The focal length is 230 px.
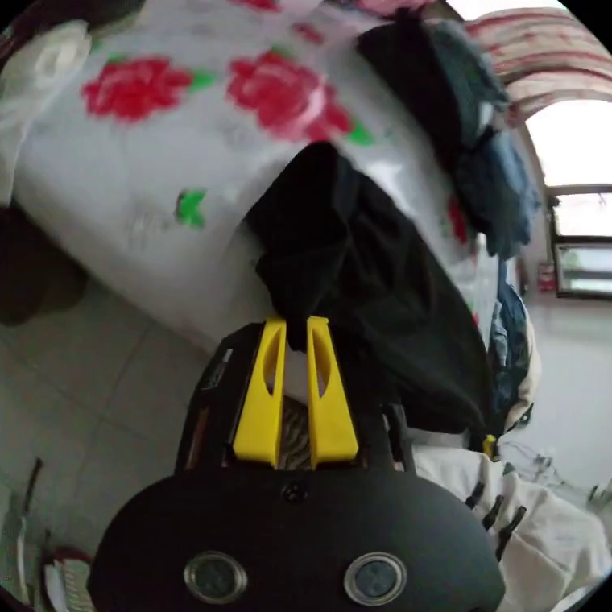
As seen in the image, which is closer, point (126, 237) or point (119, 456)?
point (126, 237)

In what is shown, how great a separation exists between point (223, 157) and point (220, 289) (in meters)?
0.148

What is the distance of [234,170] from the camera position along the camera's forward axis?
0.711 ft

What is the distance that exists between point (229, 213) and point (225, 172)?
5.0 cm

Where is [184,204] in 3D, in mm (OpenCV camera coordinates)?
(-117, -99, 187)

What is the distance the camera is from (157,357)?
0.895 meters

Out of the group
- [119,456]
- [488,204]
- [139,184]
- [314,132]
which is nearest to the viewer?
[139,184]

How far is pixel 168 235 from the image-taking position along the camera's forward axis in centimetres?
18.1

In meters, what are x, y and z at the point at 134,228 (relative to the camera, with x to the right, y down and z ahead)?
(-0.156, -0.073, 0.163)

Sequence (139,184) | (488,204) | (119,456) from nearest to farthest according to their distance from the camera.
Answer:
(139,184), (488,204), (119,456)

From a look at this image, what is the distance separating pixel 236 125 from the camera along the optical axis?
216 mm

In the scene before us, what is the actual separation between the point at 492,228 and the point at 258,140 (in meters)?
0.762

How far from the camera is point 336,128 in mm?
305

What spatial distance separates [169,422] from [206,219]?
45.01 inches

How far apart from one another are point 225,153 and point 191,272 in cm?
14.1

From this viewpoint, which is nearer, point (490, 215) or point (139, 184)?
point (139, 184)

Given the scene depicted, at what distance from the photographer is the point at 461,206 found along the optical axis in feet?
2.040

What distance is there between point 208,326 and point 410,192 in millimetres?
469

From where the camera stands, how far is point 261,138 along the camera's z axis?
23.5 centimetres

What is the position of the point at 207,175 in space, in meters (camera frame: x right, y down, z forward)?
(-0.101, -0.136, 0.199)

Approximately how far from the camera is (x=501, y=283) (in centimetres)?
97.0

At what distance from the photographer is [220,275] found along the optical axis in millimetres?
210
